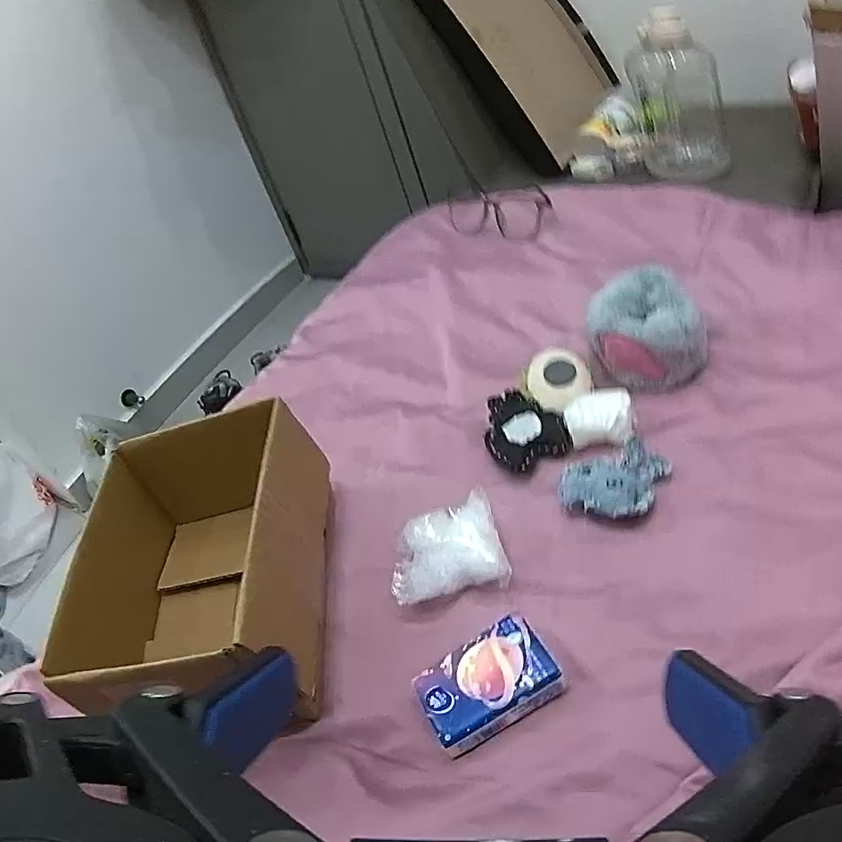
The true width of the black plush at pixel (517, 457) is 5.5 centimetres.
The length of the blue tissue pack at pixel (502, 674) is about 7.2 centimetres.
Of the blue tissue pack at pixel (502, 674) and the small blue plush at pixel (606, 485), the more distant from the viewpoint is the small blue plush.
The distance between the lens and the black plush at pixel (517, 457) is 45.0 centimetres.
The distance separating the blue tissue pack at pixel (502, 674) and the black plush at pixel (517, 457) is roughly 16.6 centimetres.
